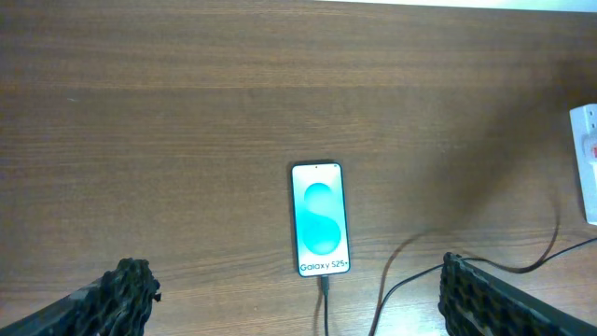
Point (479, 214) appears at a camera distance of 19.2 in.
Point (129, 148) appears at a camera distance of 16.4 in.
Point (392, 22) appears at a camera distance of 20.1 in.
